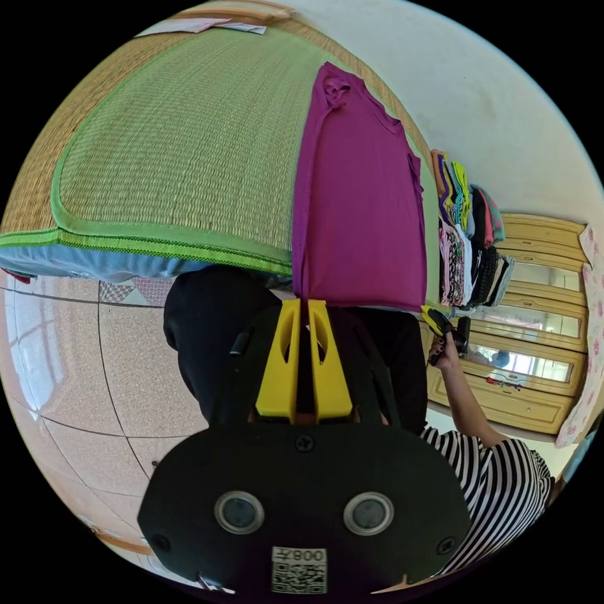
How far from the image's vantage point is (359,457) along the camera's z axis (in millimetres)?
41

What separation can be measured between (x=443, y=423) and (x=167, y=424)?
91.55 inches

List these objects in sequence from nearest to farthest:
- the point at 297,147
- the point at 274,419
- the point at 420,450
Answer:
1. the point at 420,450
2. the point at 274,419
3. the point at 297,147

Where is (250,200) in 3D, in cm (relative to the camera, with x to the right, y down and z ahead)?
(-6.8, -13.4, 21.3)

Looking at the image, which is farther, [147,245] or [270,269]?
[270,269]

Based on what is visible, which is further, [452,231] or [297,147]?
[452,231]

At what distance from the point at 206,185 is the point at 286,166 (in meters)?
0.14

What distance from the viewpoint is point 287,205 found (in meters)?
0.25

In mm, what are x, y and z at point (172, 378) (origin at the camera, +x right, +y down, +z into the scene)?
(-642, 367, 707)

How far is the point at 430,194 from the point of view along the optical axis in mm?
692

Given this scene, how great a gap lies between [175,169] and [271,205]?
138 mm

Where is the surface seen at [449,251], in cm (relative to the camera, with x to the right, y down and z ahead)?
(79.4, -28.1, 75.8)

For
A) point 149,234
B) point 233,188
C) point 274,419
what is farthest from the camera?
point 233,188

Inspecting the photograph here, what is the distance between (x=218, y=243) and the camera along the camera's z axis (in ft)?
0.63

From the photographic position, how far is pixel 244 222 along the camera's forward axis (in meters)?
0.21

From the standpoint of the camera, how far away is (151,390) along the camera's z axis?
0.64 metres

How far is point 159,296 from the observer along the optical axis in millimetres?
654

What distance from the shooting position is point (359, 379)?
0.231 feet

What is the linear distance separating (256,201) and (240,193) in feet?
0.08

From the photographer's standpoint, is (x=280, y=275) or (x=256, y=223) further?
(x=280, y=275)

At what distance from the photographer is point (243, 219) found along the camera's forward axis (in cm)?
20.9

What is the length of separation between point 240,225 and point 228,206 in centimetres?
2.9

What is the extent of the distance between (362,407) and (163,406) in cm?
108.6
